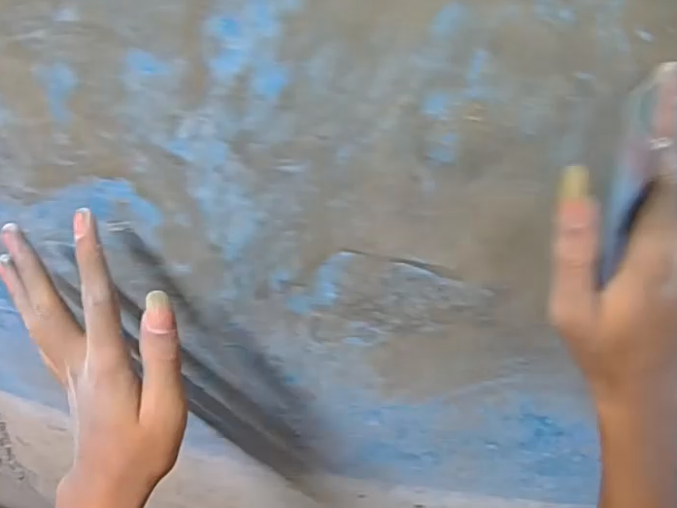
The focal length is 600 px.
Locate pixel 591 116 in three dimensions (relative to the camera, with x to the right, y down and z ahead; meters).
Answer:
(0.113, -0.058, 0.242)

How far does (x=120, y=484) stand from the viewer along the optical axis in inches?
12.08

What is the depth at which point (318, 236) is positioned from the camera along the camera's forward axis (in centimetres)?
32.1

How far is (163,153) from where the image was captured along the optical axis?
28.7 cm

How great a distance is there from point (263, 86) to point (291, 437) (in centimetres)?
33.9

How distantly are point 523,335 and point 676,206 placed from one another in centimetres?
15.3

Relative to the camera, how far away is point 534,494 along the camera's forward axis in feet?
1.843

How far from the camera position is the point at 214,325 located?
0.391 metres

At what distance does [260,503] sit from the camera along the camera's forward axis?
644mm

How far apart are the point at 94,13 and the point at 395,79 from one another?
133 mm

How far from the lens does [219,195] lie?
0.305m

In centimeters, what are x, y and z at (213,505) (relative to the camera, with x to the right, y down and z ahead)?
(-14.5, 31.0, 67.7)

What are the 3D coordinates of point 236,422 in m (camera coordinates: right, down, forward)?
(-0.085, 0.145, 0.495)

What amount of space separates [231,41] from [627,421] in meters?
0.276

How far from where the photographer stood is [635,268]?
256 mm

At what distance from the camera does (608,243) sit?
9.94 inches
